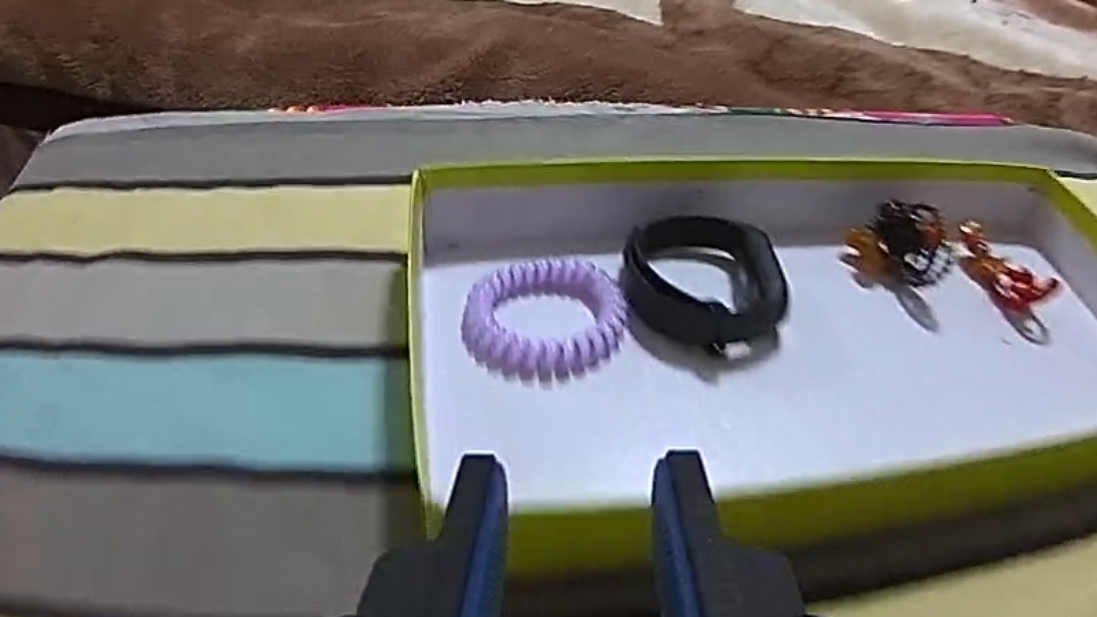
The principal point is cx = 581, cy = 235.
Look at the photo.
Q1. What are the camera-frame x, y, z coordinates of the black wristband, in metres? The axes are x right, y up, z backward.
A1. (0.028, -0.014, -0.276)

